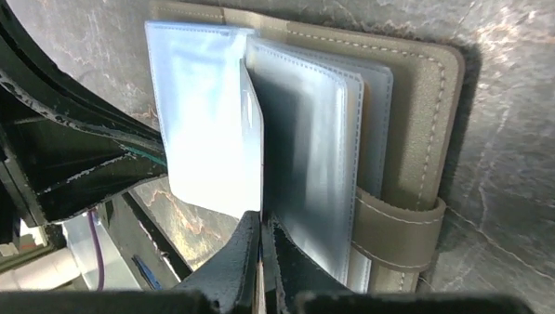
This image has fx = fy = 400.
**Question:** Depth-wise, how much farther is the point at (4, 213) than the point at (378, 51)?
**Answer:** The distance from the camera to the point at (4, 213) exceeds that to the point at (378, 51) by 6.6 centimetres.

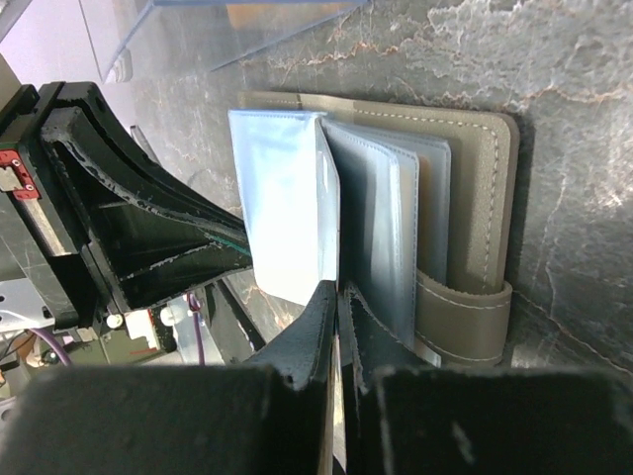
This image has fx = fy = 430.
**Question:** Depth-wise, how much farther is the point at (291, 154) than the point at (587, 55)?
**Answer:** The distance from the camera to the point at (291, 154) exceeds that to the point at (587, 55) by 9.5 centimetres.

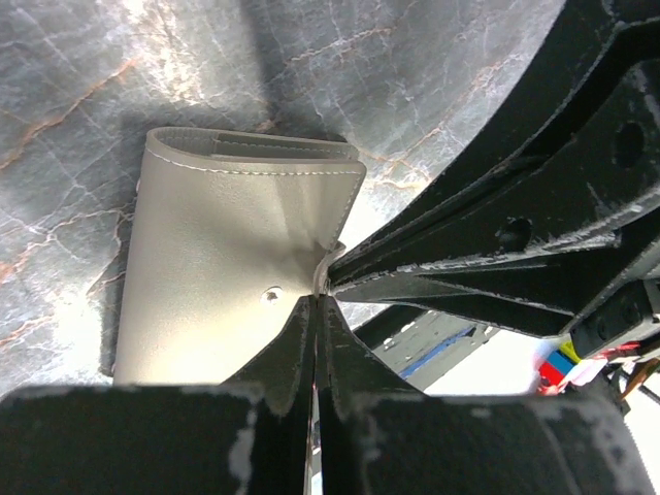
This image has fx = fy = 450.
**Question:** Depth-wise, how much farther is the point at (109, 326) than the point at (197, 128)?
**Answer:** The distance from the camera to the point at (109, 326) exceeds that to the point at (197, 128) by 2.3 centimetres.

